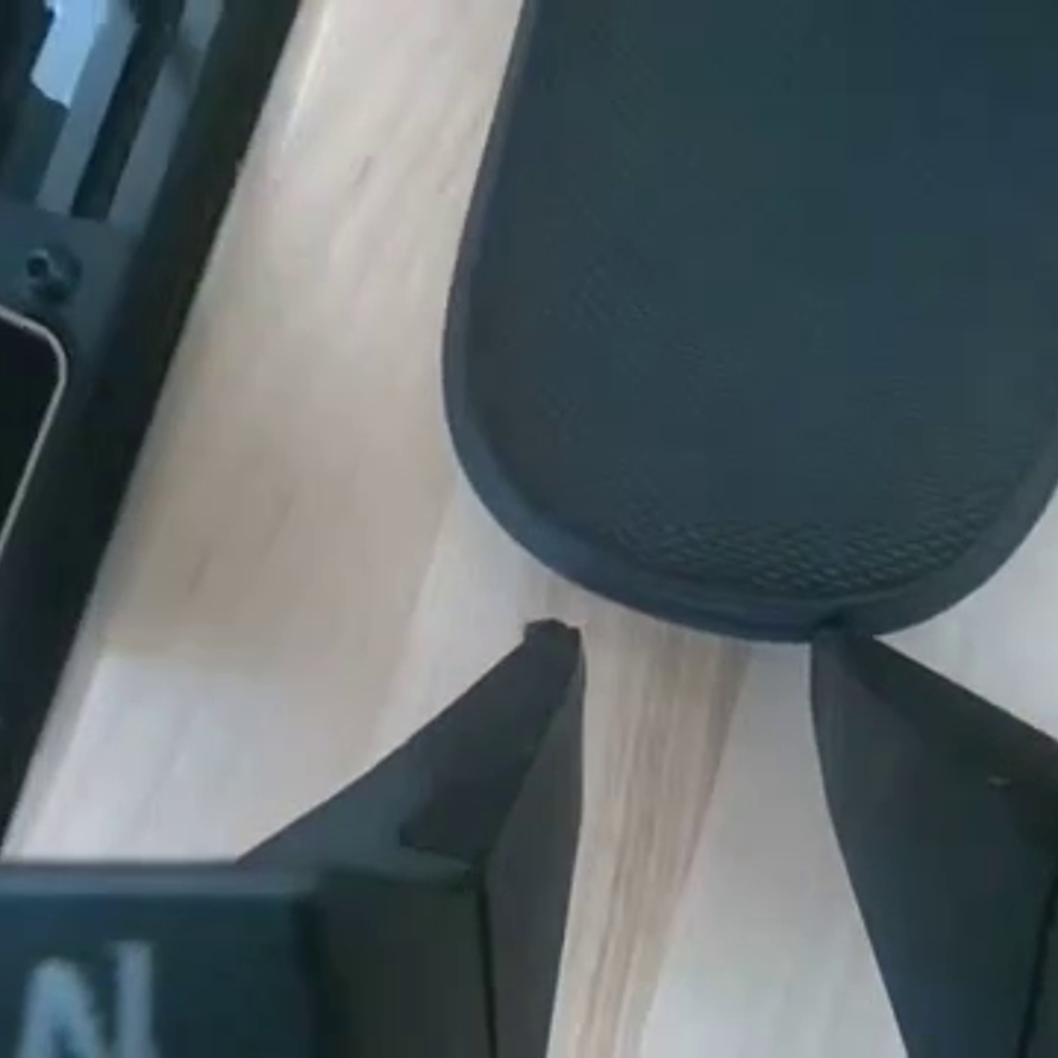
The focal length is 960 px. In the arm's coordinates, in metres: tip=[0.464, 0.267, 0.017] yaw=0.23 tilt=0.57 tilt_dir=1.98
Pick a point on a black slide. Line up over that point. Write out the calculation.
Black slide: at (815, 295)
Spot straight below the gripper: (707, 699)
Error right in the picture ≈ 0.014 m
Error up in the picture ≈ 0.046 m
Picture right, in the arm's axes = (cos(yaw), sin(yaw)) = (cos(0.23), sin(0.23)) = (0.974, 0.228)
Picture up, in the arm's axes = (-sin(yaw), cos(yaw)) = (-0.228, 0.974)
Move = error right × picture right + error up × picture up = 0.014 × (0.974, 0.228) + 0.046 × (-0.228, 0.974) = (0.003, 0.048) m
Target = tip + move = (0.464, 0.267) + (0.003, 0.048) = (0.467, 0.315) m
Distance to move = √(0.003² + 0.048²) = 0.048 m
Lined up already (within 0.02 m)? 0.048 ≥ 0.02, so no
